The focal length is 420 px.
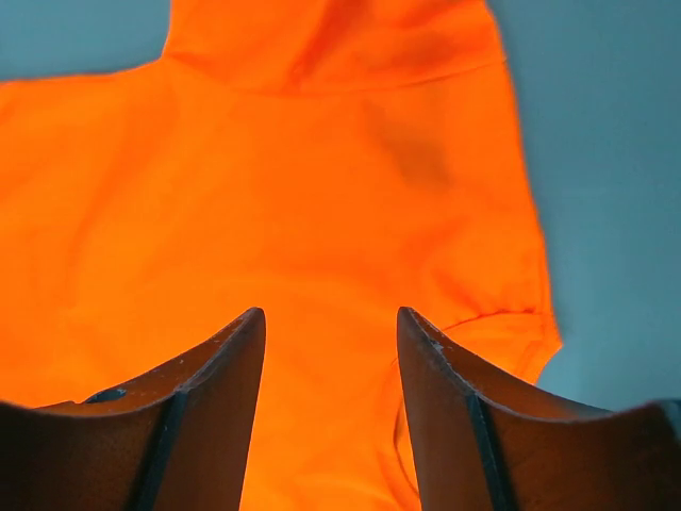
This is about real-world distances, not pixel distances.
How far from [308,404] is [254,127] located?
7.09 inches

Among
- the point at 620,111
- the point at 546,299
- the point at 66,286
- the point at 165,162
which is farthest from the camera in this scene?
the point at 66,286

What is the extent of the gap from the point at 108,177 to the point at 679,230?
0.324m

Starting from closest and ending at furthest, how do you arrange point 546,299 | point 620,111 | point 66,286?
point 620,111 → point 546,299 → point 66,286

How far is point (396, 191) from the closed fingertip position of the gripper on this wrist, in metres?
0.097

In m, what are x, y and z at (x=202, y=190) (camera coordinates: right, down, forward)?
(-0.084, -0.042, 0.254)

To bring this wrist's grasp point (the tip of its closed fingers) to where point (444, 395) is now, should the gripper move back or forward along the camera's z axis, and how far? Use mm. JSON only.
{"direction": "back", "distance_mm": 63}

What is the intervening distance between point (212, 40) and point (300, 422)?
0.243 meters

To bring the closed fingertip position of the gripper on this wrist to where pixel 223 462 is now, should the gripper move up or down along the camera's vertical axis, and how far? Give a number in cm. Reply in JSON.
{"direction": "down", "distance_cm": 2.6}

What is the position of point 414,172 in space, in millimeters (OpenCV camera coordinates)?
(38, -44, 215)

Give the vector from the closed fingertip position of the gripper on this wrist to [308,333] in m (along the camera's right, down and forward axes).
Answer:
(-0.017, 0.027, 0.115)

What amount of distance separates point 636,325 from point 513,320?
0.059 meters

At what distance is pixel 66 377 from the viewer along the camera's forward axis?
34.5cm

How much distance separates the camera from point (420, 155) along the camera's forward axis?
211 millimetres

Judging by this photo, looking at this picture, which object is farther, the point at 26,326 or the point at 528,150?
the point at 26,326

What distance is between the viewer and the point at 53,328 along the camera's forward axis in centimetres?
33.0

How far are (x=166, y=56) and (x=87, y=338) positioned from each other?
0.220m

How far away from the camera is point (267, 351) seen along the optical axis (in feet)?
0.910

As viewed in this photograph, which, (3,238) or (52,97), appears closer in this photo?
(52,97)

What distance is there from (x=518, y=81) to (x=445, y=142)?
0.043 m

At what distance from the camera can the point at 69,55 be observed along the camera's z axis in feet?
0.845

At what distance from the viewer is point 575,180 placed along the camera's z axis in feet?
0.652

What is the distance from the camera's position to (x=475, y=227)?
0.700 ft

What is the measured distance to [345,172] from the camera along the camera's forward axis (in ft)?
0.743

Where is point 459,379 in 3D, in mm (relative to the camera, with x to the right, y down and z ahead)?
(24, 24, 85)

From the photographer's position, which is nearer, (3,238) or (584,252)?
(584,252)

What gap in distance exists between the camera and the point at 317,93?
0.714 ft
